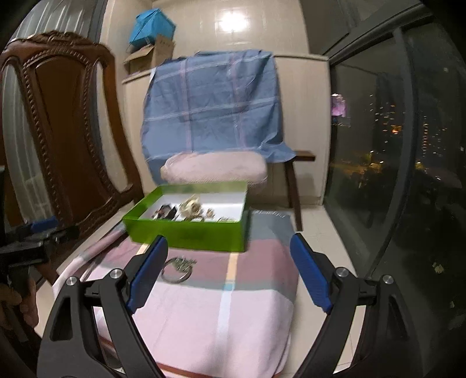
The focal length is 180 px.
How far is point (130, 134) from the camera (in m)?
1.305
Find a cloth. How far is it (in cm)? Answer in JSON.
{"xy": [206, 101], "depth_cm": 106.1}
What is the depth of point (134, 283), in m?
0.064
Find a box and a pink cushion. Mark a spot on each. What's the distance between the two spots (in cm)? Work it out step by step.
Box: at (224, 236), depth ≈ 32.0 cm
Pink cushion: at (238, 166), depth ≈ 61.9 cm
Difference across the image ≈ 17.1 cm
Depth difference = 61.9 - 32.0 = 29.9 cm
Total distance = √(difference across the image² + depth difference²) = √(17.1² + 29.9²) = 34.4 cm
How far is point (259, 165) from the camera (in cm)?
64.5
